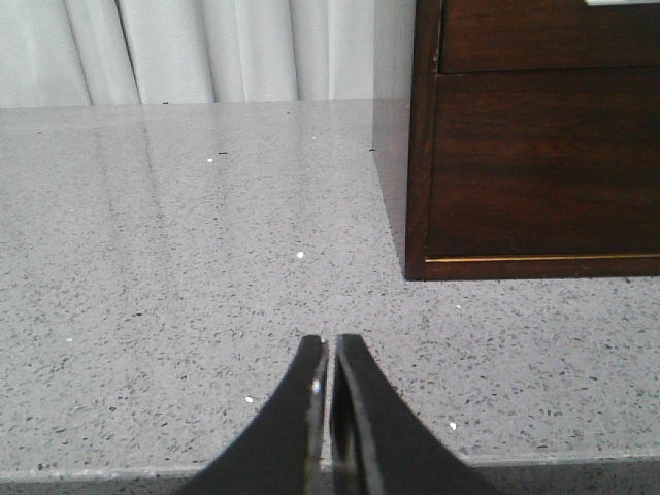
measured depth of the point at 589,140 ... 26.1 cm
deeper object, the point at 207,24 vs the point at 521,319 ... The point at 207,24
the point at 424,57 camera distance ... 24.4 cm
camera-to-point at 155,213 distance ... 40.9 cm
